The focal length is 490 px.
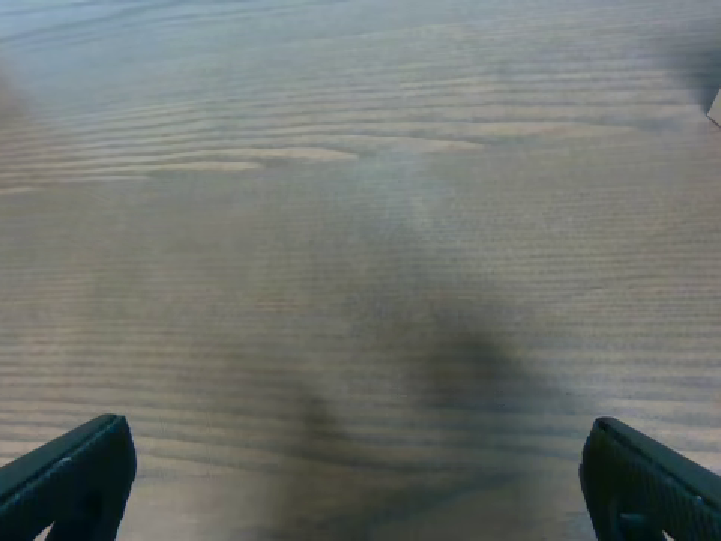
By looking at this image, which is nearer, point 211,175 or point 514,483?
point 514,483

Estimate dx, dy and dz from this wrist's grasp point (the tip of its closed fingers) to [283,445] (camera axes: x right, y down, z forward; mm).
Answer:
(-30, 38, 106)

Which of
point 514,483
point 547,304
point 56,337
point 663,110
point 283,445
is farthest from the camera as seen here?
point 663,110

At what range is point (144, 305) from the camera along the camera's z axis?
0.832ft

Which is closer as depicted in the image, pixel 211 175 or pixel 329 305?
pixel 329 305

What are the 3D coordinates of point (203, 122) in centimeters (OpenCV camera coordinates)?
(-11.0, -10.4, 33.9)

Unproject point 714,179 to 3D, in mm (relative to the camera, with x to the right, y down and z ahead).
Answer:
(179, -46, 248)

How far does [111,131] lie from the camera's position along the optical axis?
0.349 metres

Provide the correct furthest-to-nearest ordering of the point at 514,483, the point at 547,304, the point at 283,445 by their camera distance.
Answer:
the point at 547,304 → the point at 283,445 → the point at 514,483

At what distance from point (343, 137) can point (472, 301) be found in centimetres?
14.1

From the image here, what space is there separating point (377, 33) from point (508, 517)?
33.6 centimetres

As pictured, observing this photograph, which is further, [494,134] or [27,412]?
[494,134]

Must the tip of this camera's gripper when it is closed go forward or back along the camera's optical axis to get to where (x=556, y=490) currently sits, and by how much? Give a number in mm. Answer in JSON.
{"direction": "forward", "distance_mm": 82}

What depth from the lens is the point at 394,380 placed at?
8.30 inches

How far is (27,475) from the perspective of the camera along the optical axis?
0.067 metres

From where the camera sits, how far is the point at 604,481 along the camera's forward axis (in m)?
0.087

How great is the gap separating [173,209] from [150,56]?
19.3 cm

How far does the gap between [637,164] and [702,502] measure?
0.781ft

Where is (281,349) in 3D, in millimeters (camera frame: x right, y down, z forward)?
(-37, 37, 227)

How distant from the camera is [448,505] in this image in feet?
0.589

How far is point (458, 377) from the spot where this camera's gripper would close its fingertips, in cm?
12.1

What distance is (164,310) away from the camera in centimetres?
25.0

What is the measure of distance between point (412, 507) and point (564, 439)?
2.50 inches

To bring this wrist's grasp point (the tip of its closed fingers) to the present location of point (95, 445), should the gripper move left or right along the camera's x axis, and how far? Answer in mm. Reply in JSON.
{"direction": "left", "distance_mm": 43}

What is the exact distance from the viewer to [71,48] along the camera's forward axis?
0.435m

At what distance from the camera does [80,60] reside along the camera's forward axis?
418 mm

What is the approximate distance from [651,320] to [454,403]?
0.304 feet
